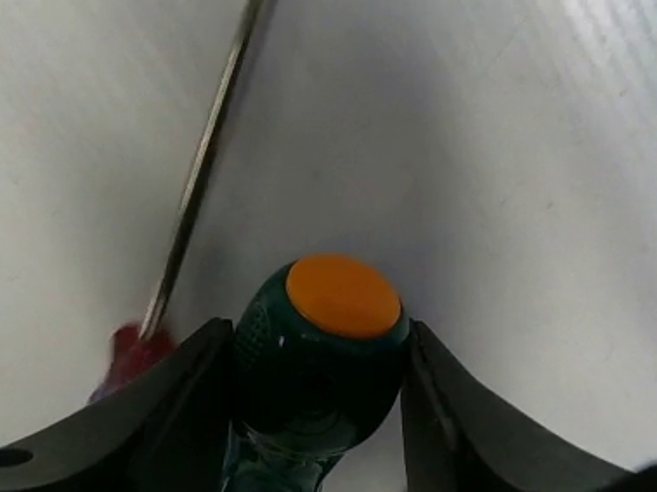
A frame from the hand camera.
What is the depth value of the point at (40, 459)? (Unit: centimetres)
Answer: The estimated depth of the point at (40, 459) from the camera is 7.4 centimetres.
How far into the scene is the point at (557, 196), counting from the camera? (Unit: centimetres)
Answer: In camera coordinates, the point at (557, 196) has a depth of 13.8 centimetres.
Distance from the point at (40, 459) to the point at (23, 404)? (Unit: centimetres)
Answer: Measured point to point, the point at (23, 404) and the point at (40, 459) are 12.6 centimetres apart.
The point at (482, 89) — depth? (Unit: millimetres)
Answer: Relative to the camera, the point at (482, 89) sits at a depth of 132 millimetres.
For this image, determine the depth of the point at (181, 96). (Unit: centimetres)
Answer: The camera sees the point at (181, 96) at a depth of 14.3 centimetres.
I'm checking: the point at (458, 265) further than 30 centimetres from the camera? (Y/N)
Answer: N
